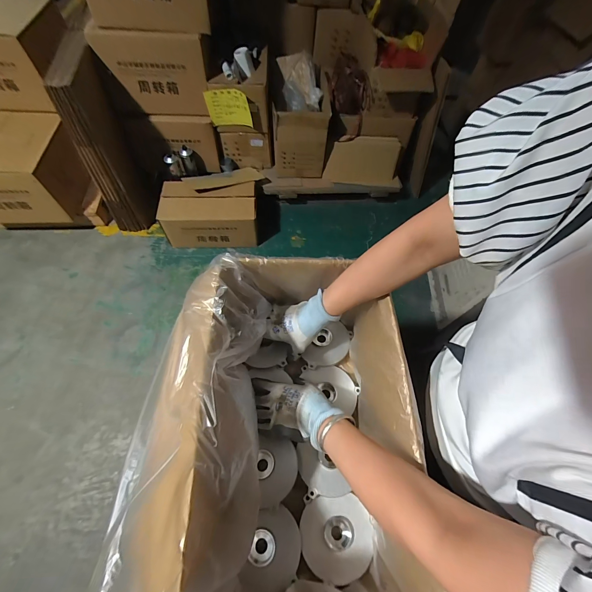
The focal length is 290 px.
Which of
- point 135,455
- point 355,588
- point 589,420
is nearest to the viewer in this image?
point 589,420

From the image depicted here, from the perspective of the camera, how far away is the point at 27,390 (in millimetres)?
1114

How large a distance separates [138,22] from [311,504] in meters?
1.621

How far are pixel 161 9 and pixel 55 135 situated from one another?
643 millimetres

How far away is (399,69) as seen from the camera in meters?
1.223

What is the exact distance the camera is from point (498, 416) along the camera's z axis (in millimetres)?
236

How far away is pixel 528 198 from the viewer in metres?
0.223

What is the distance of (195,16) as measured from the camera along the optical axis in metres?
1.116

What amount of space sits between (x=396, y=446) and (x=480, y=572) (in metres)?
0.158

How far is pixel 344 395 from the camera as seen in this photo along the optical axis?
532 mm

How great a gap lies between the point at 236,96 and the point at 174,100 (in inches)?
11.12

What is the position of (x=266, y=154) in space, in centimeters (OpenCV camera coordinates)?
(-15.4, -74.5, 152.1)

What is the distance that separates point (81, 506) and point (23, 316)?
85.5 centimetres

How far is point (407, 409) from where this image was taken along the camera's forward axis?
1.153 feet

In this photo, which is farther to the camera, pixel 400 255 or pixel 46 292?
pixel 46 292

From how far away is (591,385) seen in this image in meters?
0.176

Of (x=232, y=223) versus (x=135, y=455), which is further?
(x=232, y=223)

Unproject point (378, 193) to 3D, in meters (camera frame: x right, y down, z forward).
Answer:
(0.463, -0.573, 1.612)

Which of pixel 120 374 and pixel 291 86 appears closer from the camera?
pixel 120 374

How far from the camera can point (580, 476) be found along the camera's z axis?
0.554 feet

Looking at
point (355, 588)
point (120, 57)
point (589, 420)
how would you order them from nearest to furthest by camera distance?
point (589, 420), point (355, 588), point (120, 57)

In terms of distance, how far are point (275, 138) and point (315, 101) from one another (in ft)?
1.182

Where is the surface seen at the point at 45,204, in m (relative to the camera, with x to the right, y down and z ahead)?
(-1.141, -0.416, 1.313)
